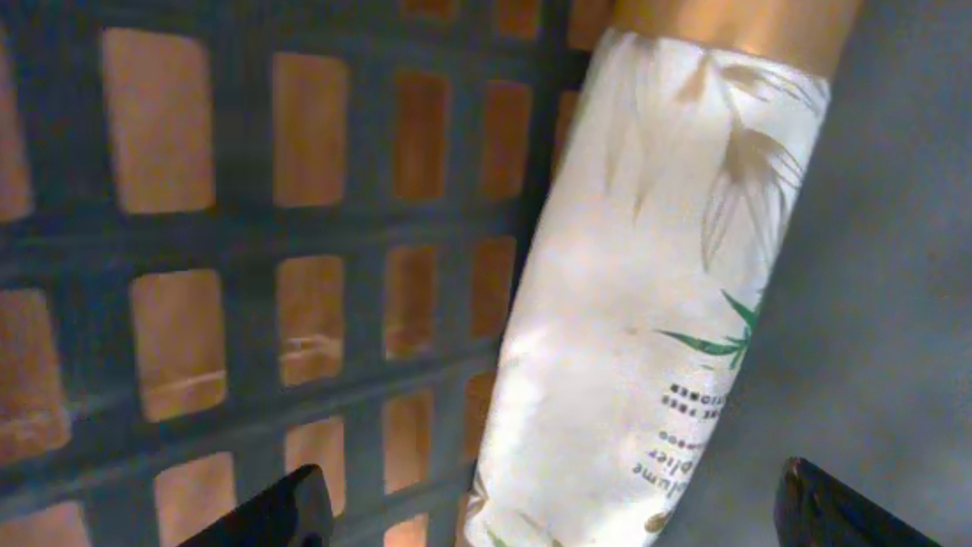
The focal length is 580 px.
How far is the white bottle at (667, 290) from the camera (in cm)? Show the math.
True size ≈ 5.2 cm
Endpoints: (534, 245), (755, 320)
Apparent size = sqrt((755 - 534)^2 + (320 - 245)^2) = 233 px
Distance = focal length * true size / apparent size = 580 * 5.2 / 233 = 12.9 cm
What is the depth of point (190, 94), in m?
0.091
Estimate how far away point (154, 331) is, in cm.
9.8
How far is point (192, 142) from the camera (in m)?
0.093
